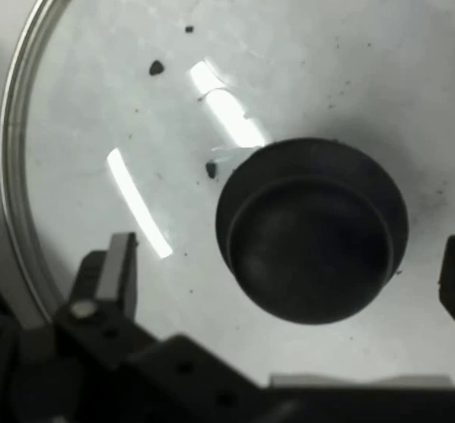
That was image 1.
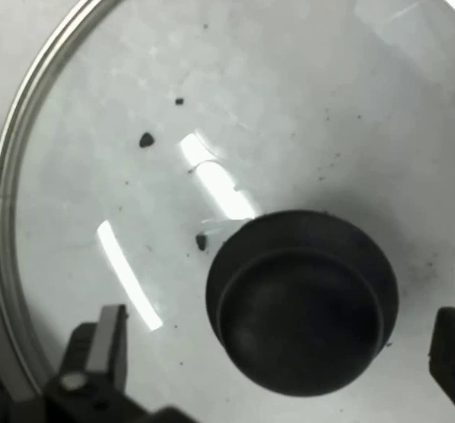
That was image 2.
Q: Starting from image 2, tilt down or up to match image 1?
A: down
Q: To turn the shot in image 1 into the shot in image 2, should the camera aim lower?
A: no
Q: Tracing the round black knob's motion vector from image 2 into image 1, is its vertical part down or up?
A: up
